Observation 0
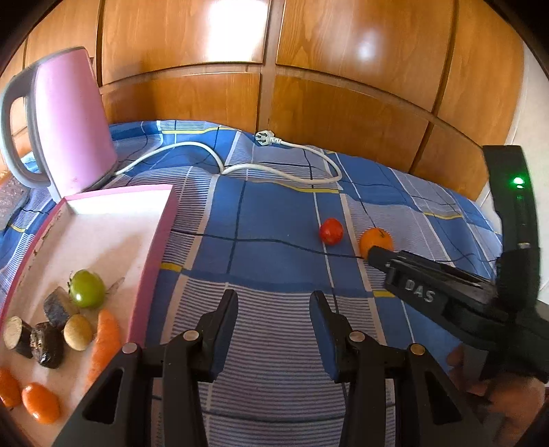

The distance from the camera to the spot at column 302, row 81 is 310 mm.
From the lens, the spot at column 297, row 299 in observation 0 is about 171 mm away.
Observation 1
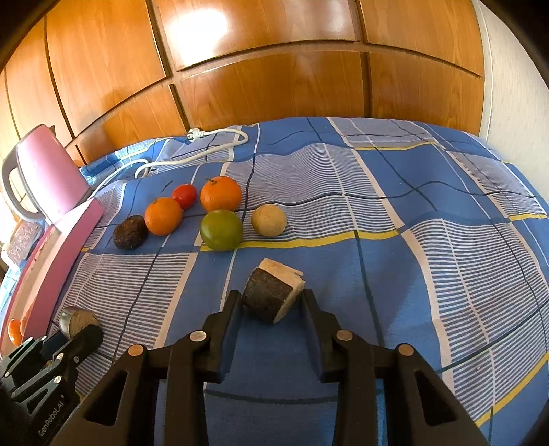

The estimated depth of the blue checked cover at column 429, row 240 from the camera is 122 mm.
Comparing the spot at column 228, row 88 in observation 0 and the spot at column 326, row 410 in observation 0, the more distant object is the spot at column 228, row 88 in observation 0.
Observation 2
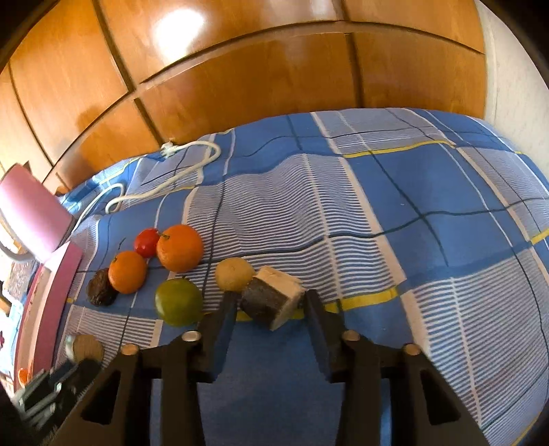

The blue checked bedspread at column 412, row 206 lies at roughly 138 mm from the camera.
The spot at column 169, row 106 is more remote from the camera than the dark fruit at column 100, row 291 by 149 mm.
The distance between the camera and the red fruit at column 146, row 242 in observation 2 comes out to 175 mm.
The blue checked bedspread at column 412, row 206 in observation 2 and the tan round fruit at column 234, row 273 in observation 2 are 143 mm apart.
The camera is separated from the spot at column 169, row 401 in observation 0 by 42 mm.
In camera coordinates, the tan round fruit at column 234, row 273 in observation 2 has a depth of 129 mm.
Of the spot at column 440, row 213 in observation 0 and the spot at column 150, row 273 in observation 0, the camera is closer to the spot at column 150, row 273 in observation 0.
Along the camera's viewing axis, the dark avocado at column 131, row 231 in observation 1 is 179 mm out.
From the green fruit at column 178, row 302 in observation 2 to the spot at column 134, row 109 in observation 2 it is 393 mm.
